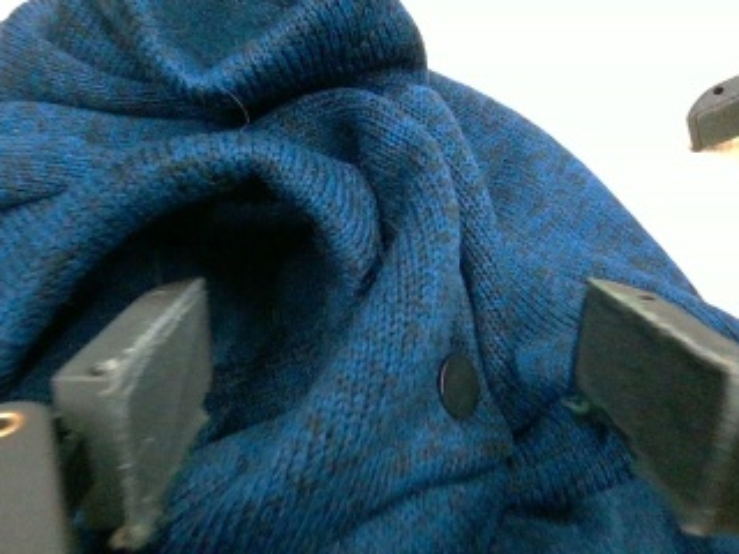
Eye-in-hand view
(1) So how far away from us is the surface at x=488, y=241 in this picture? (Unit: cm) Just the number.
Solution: 11.5
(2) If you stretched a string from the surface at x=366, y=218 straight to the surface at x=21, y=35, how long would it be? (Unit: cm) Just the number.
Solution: 10.1
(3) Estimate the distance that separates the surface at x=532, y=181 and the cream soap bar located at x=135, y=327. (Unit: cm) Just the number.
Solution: Not found
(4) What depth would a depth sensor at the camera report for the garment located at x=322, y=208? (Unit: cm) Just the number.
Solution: 9.0
